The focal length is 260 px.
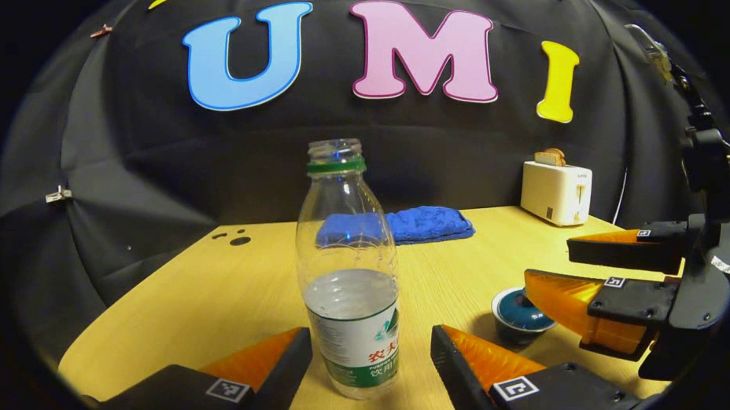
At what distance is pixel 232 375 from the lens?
3.03 inches

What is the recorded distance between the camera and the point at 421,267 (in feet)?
1.31

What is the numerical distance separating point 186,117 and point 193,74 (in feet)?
0.40

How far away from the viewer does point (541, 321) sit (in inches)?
6.36

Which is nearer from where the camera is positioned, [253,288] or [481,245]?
[253,288]

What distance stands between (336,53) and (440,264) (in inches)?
20.47

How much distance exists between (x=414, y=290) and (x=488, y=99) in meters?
0.53

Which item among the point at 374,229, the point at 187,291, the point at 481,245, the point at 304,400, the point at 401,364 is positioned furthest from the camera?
the point at 481,245

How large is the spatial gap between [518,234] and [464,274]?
23.0 cm

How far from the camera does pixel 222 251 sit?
0.49 m

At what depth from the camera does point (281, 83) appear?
458mm

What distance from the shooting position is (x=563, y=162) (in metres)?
0.52

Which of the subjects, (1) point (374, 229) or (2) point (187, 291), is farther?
(2) point (187, 291)

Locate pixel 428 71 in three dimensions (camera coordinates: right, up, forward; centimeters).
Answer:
(14.0, 34.3, 48.2)

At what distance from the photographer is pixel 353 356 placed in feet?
0.42

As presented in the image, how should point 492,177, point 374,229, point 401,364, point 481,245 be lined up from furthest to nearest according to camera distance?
point 492,177
point 481,245
point 401,364
point 374,229

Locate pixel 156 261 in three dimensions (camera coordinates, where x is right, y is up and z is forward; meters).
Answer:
(-0.625, -0.179, 0.541)

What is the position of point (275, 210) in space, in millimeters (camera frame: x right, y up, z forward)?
(-227, -13, 612)

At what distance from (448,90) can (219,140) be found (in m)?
0.55

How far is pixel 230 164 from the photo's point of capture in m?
0.54

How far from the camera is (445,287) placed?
0.34 m

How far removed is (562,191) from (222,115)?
82.3 cm

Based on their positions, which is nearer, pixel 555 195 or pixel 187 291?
pixel 187 291
